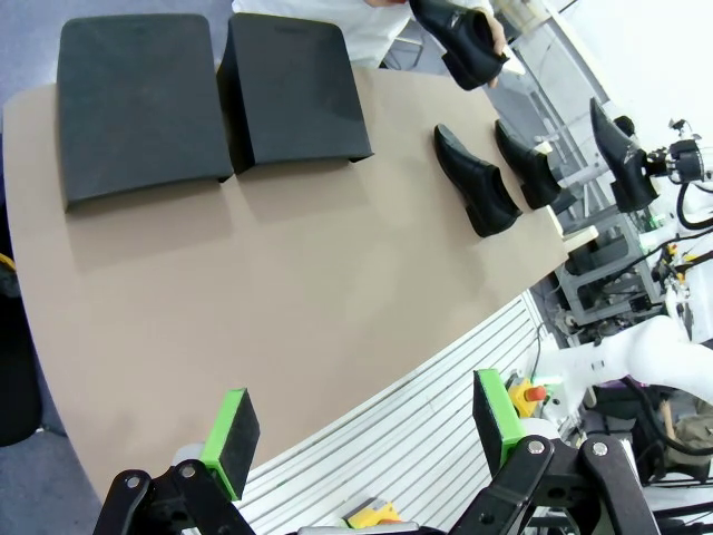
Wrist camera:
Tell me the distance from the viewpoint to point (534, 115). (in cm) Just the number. 344
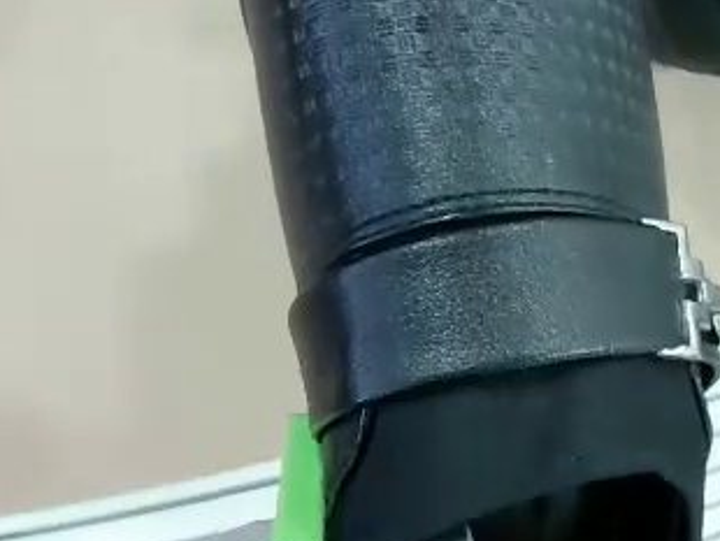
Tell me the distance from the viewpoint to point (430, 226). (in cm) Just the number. 11
